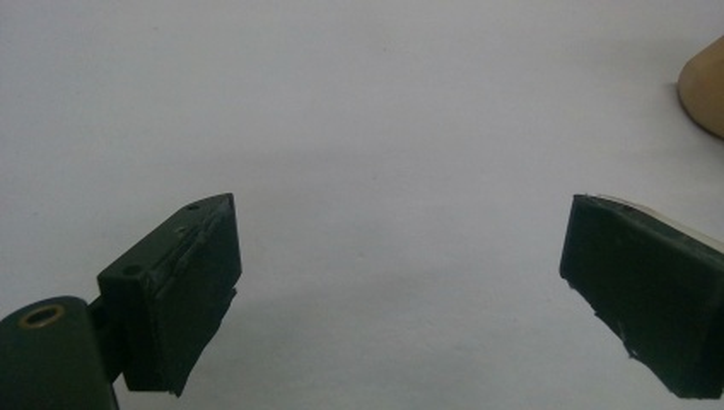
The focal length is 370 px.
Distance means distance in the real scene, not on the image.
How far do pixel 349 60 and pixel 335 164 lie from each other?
7.9cm

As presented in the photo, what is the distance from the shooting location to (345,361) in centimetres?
11.5

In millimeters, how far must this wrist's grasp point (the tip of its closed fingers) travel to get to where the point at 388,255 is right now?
28

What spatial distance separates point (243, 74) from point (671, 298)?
0.611 feet

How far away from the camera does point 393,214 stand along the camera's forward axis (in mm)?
150

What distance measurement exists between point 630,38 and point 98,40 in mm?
353

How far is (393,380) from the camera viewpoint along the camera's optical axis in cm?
11.4

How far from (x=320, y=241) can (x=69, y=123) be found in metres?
0.115

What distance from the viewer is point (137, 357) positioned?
0.205 feet

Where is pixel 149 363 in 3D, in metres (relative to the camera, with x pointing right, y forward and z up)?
(-0.036, 0.063, -0.027)

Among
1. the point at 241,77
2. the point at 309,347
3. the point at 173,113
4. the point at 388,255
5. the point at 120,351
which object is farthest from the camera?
the point at 241,77

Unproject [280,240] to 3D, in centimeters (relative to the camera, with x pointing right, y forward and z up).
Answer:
(-3.0, 13.6, -1.3)

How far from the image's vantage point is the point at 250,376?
4.25 inches

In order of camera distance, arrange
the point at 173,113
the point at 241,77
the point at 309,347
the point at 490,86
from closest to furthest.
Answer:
1. the point at 309,347
2. the point at 173,113
3. the point at 241,77
4. the point at 490,86

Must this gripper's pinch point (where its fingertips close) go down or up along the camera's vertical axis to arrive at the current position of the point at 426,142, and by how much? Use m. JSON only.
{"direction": "up", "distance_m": 0.038}

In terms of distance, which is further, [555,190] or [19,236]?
[555,190]

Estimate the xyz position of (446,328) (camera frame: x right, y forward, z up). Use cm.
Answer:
(2.9, 12.6, -4.2)

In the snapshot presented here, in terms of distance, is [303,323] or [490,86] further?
[490,86]

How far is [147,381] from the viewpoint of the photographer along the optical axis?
0.064m

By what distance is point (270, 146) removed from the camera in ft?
0.529

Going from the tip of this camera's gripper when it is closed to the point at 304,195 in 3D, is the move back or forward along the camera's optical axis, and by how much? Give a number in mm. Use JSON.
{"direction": "forward", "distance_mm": 35}

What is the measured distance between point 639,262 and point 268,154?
13.2cm

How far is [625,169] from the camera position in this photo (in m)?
0.190

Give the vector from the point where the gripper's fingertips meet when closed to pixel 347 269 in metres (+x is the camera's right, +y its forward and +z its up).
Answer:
(-0.015, 0.020, -0.015)

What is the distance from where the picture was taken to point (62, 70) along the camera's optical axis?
16.8 cm

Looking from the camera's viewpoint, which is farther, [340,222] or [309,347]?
[340,222]

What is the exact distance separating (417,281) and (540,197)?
77 millimetres
